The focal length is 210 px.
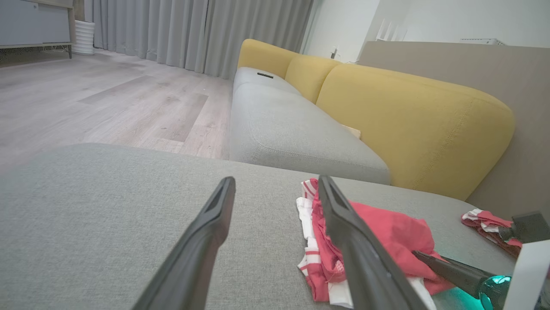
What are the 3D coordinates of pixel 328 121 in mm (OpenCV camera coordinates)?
(266, -216, 1053)

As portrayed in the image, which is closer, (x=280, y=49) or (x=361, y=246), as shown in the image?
(x=361, y=246)

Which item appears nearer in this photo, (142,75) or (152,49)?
(142,75)

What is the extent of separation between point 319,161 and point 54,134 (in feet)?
3.945

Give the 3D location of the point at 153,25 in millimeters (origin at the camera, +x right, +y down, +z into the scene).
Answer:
(-1751, -1996, 2937)

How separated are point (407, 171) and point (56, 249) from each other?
0.912m

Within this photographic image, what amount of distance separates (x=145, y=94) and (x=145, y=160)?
5.713ft

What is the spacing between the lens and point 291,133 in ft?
2.369

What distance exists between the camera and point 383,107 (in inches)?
37.16

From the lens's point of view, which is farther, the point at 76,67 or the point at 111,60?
the point at 111,60

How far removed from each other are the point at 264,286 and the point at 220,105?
6.702ft

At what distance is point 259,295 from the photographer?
0.196m

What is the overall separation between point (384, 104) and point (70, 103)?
69.93 inches

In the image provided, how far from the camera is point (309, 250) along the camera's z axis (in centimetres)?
24.4

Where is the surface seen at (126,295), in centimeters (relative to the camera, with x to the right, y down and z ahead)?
(-12.3, 10.8, 16.7)

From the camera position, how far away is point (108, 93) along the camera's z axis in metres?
1.532

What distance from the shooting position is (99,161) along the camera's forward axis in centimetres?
31.7

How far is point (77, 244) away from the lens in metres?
0.193

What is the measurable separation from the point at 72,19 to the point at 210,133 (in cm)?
210.9

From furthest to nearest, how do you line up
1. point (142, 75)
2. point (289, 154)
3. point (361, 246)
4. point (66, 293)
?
point (142, 75)
point (289, 154)
point (66, 293)
point (361, 246)

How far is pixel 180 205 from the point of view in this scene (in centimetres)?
27.1

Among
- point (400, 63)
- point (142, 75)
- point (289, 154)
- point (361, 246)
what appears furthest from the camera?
point (142, 75)

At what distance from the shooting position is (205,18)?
3000 millimetres
